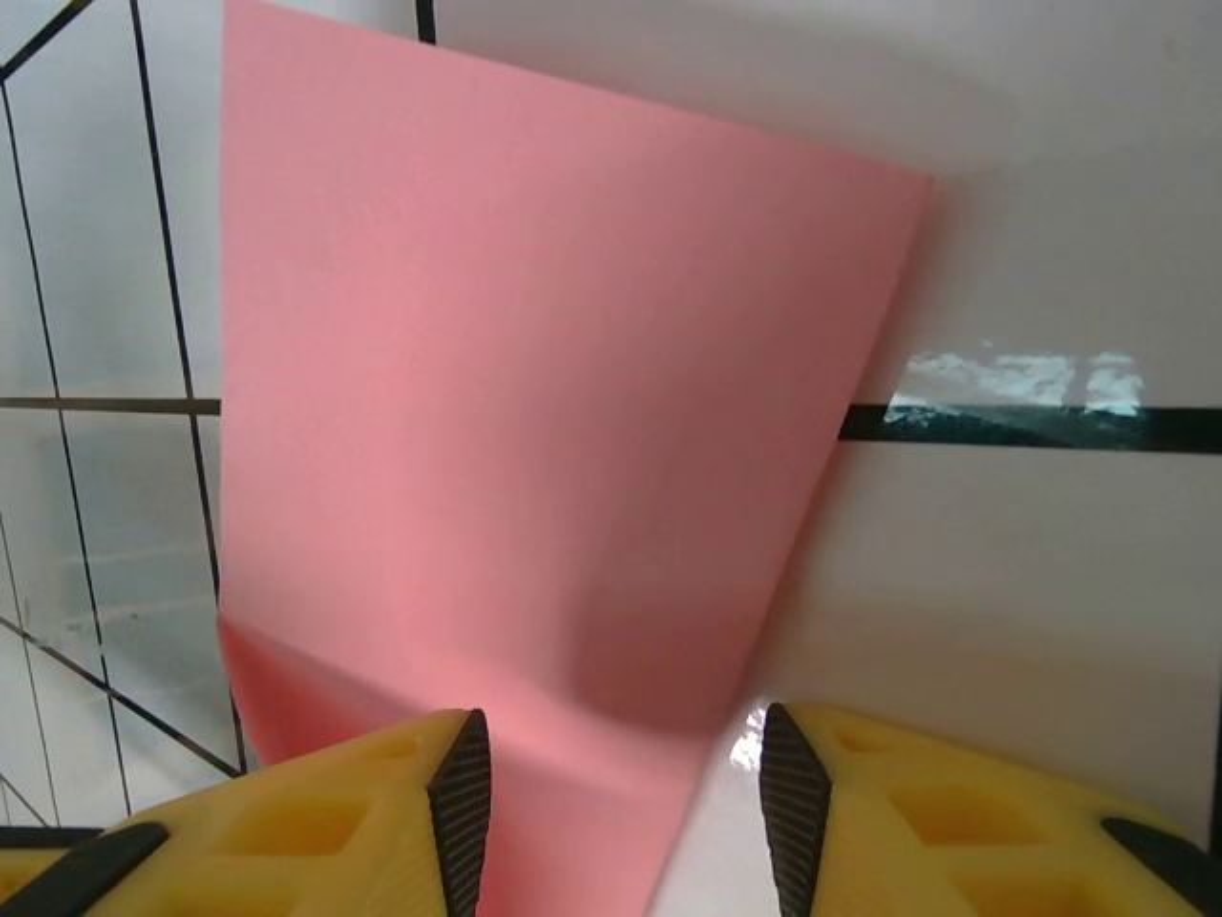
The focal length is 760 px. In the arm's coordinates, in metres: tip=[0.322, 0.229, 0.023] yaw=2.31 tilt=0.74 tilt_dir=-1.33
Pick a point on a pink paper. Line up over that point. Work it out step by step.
Pink paper: at (554, 325)
Where the gripper would land: (678, 712)
Gap right in the picture ≈ -0.014 m
Gap up in the picture ≈ 0.052 m
Picture right, in the arm's axes = (cos(yaw), sin(yaw)) = (cos(2.31), sin(2.31)) = (-0.674, 0.739)
Picture up, in the arm's axes = (-sin(yaw), cos(yaw)) = (-0.739, -0.674)
Move = gap right × picture right + gap up × picture up = -0.014 × (-0.674, 0.739) + 0.052 × (-0.739, -0.674) = (-0.029, -0.045) m
New position = tip + move = (0.322, 0.229) + (-0.029, -0.045) = (0.293, 0.184) m
Length of the move = √((-0.029)² + (-0.045)²) = 0.054 m
Lined up to begin with (within 0.02 m)? 0.054 ≥ 0.02, so no
